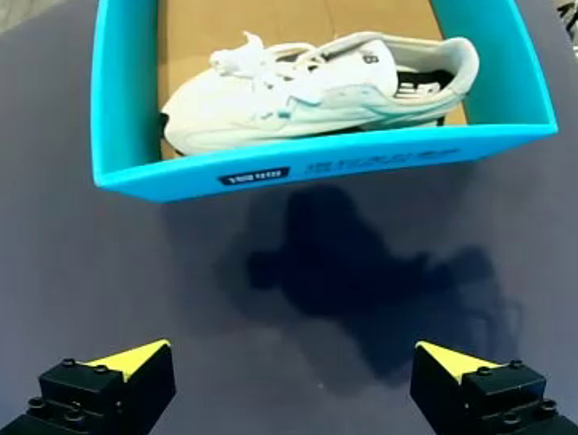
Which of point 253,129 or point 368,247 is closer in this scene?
point 253,129

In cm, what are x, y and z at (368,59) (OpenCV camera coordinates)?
(6.3, -12.6, 24.2)

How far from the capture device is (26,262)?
0.325 m

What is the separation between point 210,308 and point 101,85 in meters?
0.240

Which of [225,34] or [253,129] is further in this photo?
[225,34]

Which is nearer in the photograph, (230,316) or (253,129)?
(253,129)

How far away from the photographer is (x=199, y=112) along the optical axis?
0.889 ft

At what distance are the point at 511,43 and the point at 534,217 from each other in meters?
0.233

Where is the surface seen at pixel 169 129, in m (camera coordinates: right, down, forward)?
(-0.106, -0.078, 0.277)

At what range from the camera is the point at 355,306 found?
0.343m

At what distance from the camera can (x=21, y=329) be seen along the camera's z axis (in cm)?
32.1

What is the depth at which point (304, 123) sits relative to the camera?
261mm

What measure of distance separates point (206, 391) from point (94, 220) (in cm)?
22.9

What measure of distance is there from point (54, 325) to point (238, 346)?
236mm

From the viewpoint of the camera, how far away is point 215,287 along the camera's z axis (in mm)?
337

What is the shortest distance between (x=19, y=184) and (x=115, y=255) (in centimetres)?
17.7

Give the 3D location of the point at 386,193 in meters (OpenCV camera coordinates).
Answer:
(0.104, -0.026, 0.349)

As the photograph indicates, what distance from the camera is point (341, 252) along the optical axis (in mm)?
345

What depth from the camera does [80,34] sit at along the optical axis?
0.338 metres

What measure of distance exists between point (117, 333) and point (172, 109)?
25.1 cm

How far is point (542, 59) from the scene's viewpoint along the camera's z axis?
0.370 m
